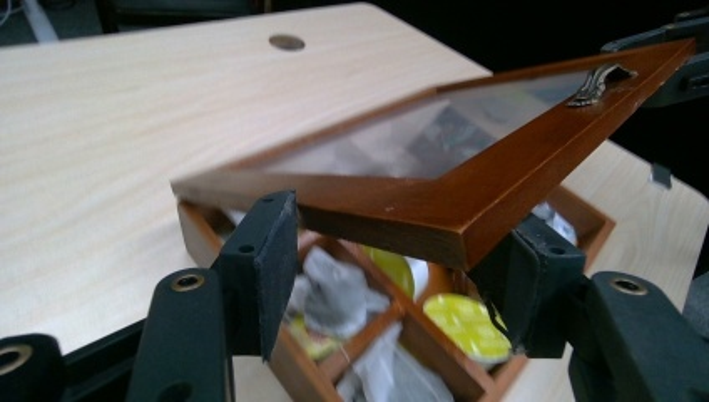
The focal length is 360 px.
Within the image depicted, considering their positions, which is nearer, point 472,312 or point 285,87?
point 472,312

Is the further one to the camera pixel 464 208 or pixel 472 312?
pixel 472 312

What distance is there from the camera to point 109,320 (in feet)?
0.68

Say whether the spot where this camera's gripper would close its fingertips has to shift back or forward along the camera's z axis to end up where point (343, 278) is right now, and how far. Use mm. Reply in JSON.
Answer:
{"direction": "forward", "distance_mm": 91}

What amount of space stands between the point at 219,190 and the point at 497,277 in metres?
0.13

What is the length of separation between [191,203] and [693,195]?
21.89 inches

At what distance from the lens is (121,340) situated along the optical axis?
6.3 centimetres

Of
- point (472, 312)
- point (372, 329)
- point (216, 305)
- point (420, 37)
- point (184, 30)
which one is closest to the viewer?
point (216, 305)

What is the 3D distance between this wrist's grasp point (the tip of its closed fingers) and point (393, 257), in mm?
110

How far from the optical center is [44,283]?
0.21 metres

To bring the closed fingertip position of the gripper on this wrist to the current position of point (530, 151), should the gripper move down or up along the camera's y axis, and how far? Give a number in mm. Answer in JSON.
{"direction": "up", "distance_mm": 21}

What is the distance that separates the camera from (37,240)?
23.1 cm

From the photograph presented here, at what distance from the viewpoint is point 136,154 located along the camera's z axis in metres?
0.30

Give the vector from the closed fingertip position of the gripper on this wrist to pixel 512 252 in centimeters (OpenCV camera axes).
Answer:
(2.5, 0.4, -3.3)

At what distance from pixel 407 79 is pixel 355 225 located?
441mm

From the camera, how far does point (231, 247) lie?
7.3cm

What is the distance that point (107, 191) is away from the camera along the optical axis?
267mm

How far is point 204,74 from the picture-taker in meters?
0.40

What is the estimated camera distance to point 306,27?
539mm

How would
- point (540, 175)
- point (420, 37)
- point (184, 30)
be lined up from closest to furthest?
point (540, 175) < point (184, 30) < point (420, 37)

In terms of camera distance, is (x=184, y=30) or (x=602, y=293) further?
(x=184, y=30)

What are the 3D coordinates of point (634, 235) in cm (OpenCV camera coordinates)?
(28.2, 3.4, 36.3)

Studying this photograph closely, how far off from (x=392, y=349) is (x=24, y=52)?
0.45m

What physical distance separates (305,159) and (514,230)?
0.564 feet

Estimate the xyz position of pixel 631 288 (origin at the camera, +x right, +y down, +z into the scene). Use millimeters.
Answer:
(50, 16, 65)

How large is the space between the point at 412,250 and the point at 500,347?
0.511ft

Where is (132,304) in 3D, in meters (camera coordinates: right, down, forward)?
(-0.133, 0.062, 0.217)
